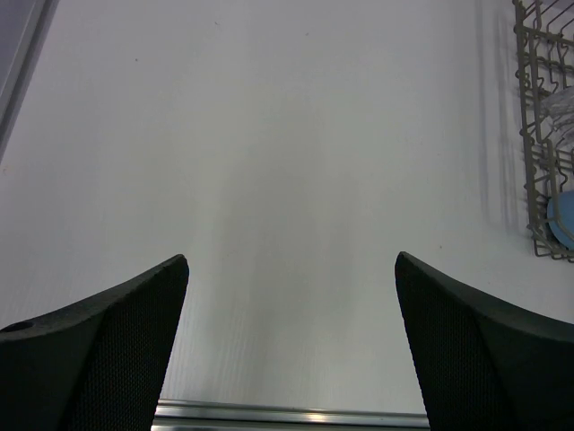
Question: how far the spot at 473,378 from the spot at 38,65
Give it in centimetres. Leave out the unit.
Answer: 53.0

Question: Compute the depth of the spot at 473,378 in camera coordinates. Give it in centimetres. Leave out the unit.
Answer: 8.4

Question: The spot at 194,407 vs the spot at 513,118, which is nearer the lens?
Answer: spot at 194,407

Question: I'd like the distance from the camera to the spot at 38,65. Give it in centimetres. Leave out the unit.
Answer: 41.6

Question: What distance separates the spot at 369,373 from the camera? Give it in centimetres. Leave out the unit.
Answer: 41.4

